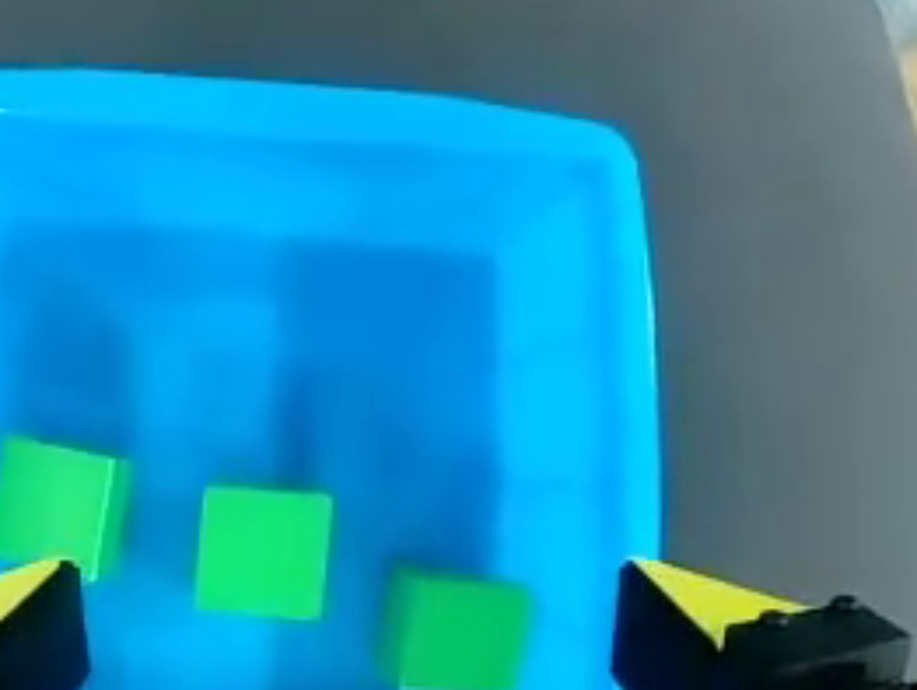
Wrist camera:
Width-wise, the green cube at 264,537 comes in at 2.9 centimeters.
